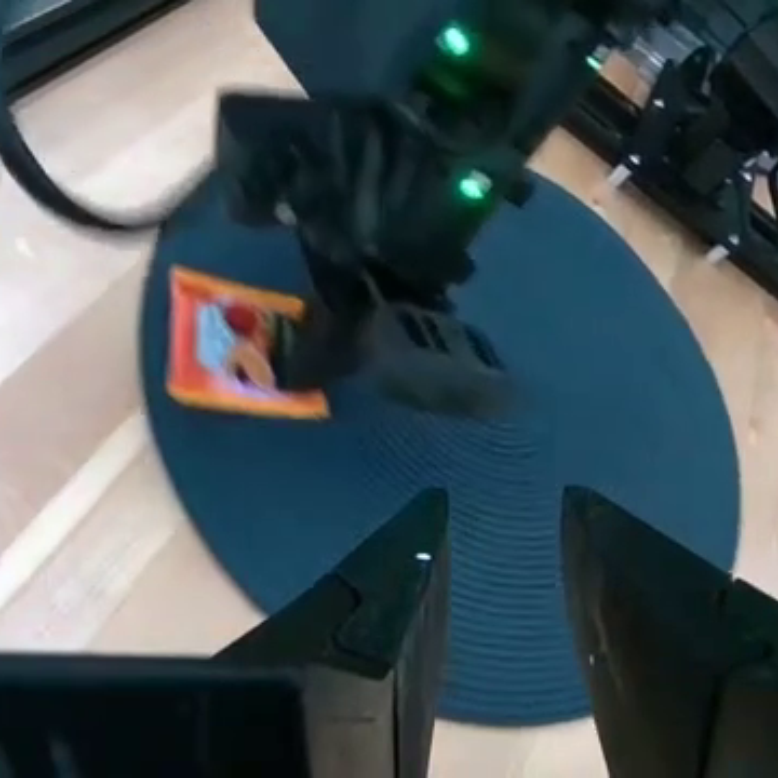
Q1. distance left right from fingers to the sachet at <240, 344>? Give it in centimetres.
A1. left by 9.8 centimetres

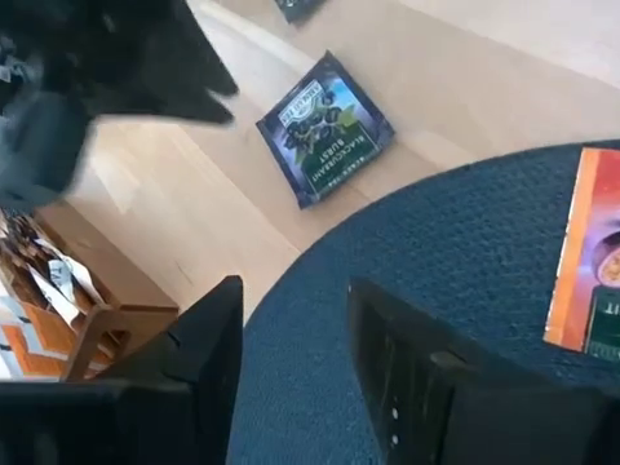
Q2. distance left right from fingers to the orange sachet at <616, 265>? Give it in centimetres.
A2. right by 11.8 centimetres

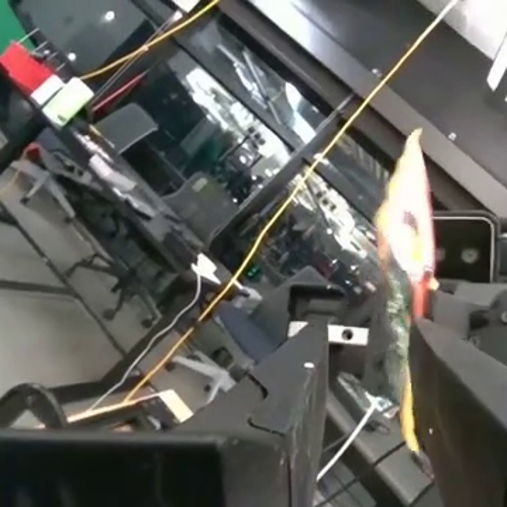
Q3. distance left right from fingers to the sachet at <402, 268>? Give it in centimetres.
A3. right by 1.3 centimetres

